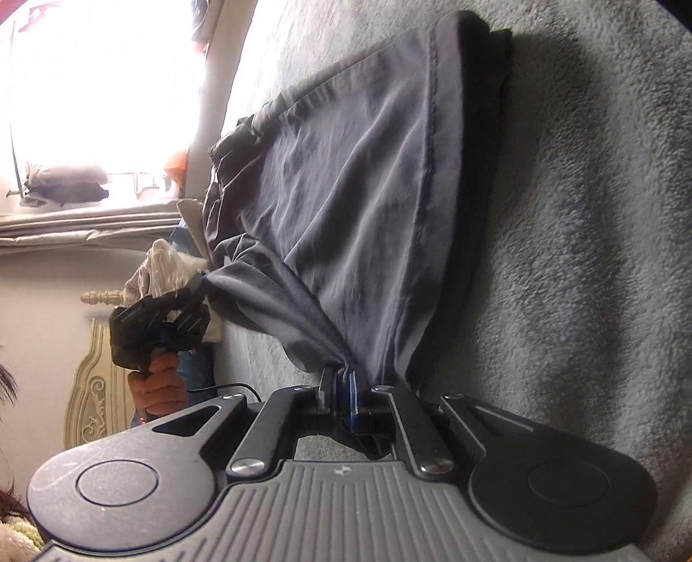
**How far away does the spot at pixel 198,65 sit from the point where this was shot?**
Estimated at 142.9 cm.

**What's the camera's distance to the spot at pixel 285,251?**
Close to 29.8 cm.

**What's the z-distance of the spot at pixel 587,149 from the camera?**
Estimated at 6.7 cm.

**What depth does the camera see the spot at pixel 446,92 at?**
The spot at pixel 446,92 sits about 9.5 cm away.

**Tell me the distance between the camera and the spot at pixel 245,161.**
Approximately 39.6 cm.

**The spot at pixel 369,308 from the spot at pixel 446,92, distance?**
Just about 11.6 cm.

